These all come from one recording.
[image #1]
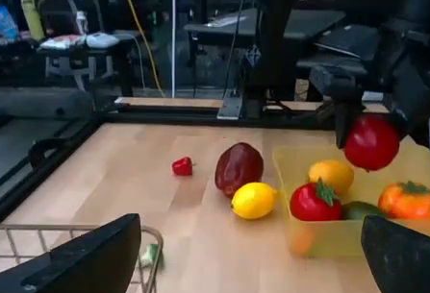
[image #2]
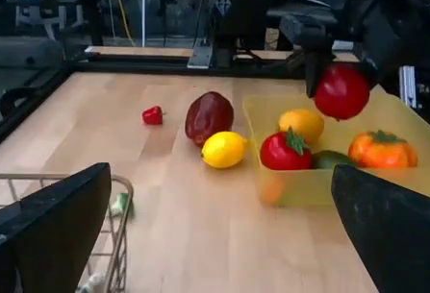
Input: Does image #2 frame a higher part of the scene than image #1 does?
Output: no
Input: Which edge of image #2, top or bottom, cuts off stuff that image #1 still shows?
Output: top
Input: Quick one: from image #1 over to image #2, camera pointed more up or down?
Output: down
